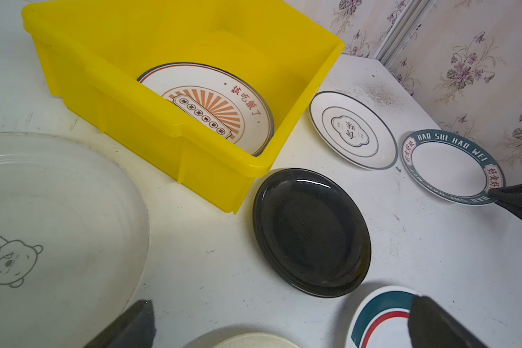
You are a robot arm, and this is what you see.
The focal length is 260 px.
1. how much further does the gripper need to advance to be level with the plate at (207, 91)
No need to be exact.
Approximately 13 in.
2. Sideways, where's the plate at (207, 91) compared to the fingertips? No need to be exact.
Left 4 in.
